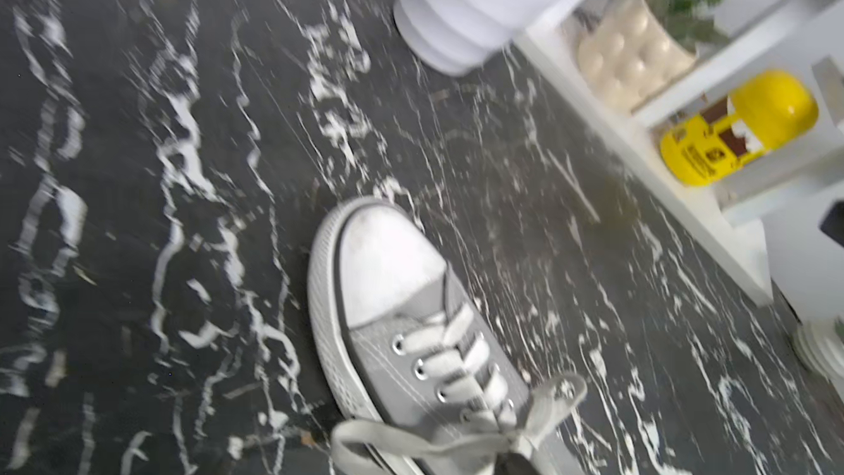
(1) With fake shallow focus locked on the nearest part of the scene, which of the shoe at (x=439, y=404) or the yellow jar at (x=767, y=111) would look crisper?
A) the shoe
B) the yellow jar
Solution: A
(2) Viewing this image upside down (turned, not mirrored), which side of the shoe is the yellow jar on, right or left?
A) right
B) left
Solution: B
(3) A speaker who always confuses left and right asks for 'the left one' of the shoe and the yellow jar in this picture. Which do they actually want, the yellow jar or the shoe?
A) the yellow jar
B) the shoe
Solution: A
